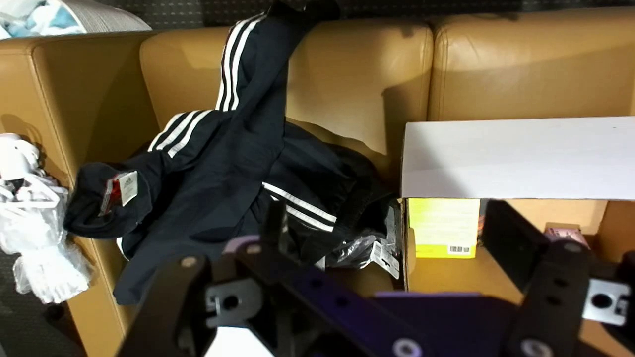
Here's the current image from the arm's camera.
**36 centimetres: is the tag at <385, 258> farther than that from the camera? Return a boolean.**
true

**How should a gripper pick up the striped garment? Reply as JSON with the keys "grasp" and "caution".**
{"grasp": "pinch a raised fold of the fabric and lift slowly", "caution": "avoid snagging the clear plastic packaging beside it"}

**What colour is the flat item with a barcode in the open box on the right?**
Yellow

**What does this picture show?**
A black garment with white stripes lies crumpled on a tan padded surface, next to an open box with a yellow item inside and partly behind a dark gripper.

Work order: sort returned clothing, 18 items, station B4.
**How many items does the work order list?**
18 items

